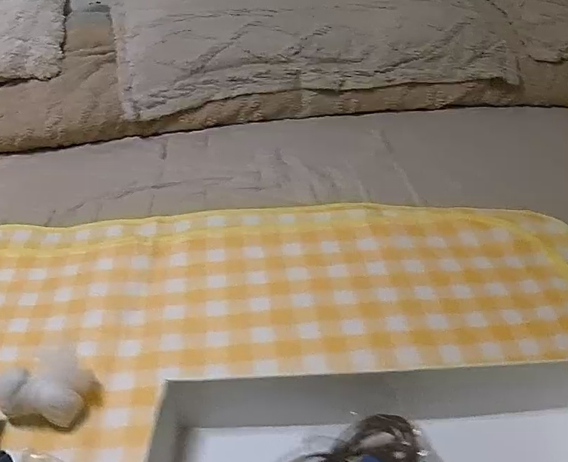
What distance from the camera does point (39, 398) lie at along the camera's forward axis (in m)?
0.344

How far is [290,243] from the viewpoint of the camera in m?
0.542

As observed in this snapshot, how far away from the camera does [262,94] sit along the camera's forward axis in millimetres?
827

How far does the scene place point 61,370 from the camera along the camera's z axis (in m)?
0.362

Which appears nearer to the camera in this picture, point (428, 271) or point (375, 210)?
point (428, 271)

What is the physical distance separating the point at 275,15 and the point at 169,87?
227mm

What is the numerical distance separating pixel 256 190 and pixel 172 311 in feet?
0.751

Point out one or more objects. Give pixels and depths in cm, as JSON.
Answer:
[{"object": "white box", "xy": [380, 392], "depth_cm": 34.1}, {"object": "checked cloth", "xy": [252, 284], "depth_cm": 49.1}]

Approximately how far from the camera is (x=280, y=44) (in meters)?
0.832

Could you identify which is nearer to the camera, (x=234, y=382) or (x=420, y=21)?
(x=234, y=382)

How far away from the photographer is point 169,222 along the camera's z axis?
0.584 meters

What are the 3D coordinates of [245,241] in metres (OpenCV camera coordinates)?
(-0.040, 0.010, 0.547)

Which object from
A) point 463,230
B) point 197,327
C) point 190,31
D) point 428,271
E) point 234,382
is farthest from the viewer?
point 190,31

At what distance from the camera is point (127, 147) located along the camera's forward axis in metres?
0.789

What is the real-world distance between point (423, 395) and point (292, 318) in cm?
14.5

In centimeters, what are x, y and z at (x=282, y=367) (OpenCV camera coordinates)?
(0.0, 10.4, 40.4)

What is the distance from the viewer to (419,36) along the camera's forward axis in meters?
0.858

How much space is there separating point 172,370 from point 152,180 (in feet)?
1.119
